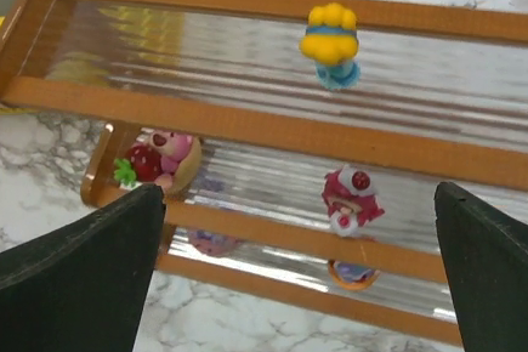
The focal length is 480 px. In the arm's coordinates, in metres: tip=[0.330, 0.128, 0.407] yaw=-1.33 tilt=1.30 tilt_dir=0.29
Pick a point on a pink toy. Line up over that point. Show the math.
Pink toy: pixel (350, 191)
Where the gripper would land: (378, 300)
Gap right in the picture ≈ -0.004 m
Gap up in the picture ≈ 0.056 m
Picture right, in the arm's axes = (cos(yaw), sin(yaw)) = (cos(-1.33), sin(-1.33)) = (0.238, -0.971)
Picture up, in the arm's axes = (-sin(yaw), cos(yaw)) = (0.971, 0.238)
Move = gap right × picture right + gap up × picture up = -0.004 × (0.238, -0.971) + 0.056 × (0.971, 0.238) = (0.053, 0.017) m
New position = tip + move = (0.330, 0.128) + (0.053, 0.017) = (0.383, 0.145) m
Length of the move = √(0.053² + 0.017²) = 0.056 m
Lined up already (within 0.02 m)? 0.056 ≥ 0.02, so no
